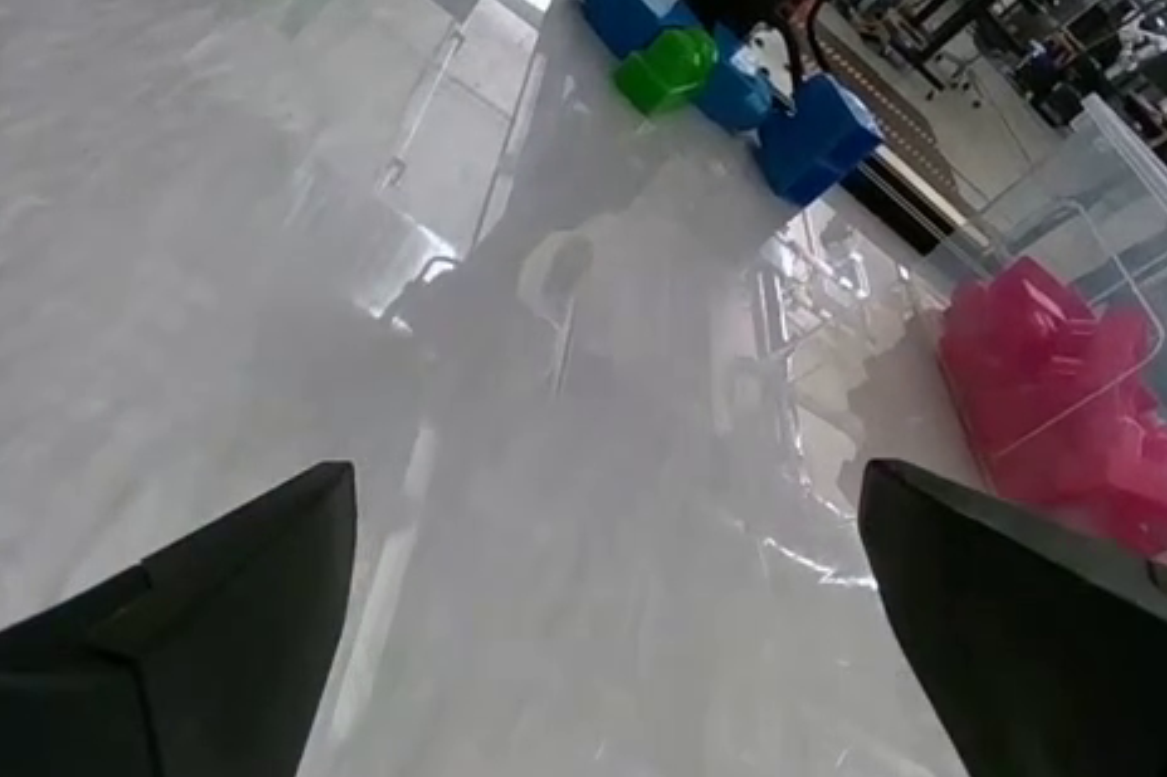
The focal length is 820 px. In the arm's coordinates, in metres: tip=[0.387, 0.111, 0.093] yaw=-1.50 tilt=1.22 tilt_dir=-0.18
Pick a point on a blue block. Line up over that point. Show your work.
Blue block: pixel (821, 139)
Going straight down, the gripper lands at: (313, 734)
Error right in the image ~ 0.220 m
Error up in the image ~ 0.371 m
Image right, in the arm's axes = (cos(yaw), sin(yaw)) = (cos(-1.50), sin(-1.50)) = (0.071, -0.997)
Image up, in the arm's axes = (-sin(yaw), cos(yaw)) = (0.997, 0.071)
Move = error right * image right + error up * image up = 0.220 * (0.071, -0.997) + 0.371 * (0.997, 0.071) = (0.386, -0.193) m
New position = tip + move = (0.387, 0.111) + (0.386, -0.193) = (0.773, -0.082) m
Distance to move = sqrt(0.386**2 + (-0.193)**2) = 0.432 m
Lined up to begin with (within 0.02 m)? 0.432 >= 0.02, so no
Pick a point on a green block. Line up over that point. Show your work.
Green block: pixel (665, 74)
Going straight down, the gripper lands at: (313, 734)
Error right in the image ~ 0.115 m
Error up in the image ~ 0.368 m
Image right, in the arm's axes = (cos(yaw), sin(yaw)) = (cos(-1.50), sin(-1.50)) = (0.071, -0.997)
Image up, in the arm's axes = (-sin(yaw), cos(yaw)) = (0.997, 0.071)
Move = error right * image right + error up * image up = 0.115 * (0.071, -0.997) + 0.368 * (0.997, 0.071) = (0.375, -0.089) m
New position = tip + move = (0.387, 0.111) + (0.375, -0.089) = (0.762, 0.022) m
Distance to move = sqrt(0.375**2 + (-0.089)**2) = 0.385 m
Lined up to begin with (within 0.02 m)? 0.385 >= 0.02, so no
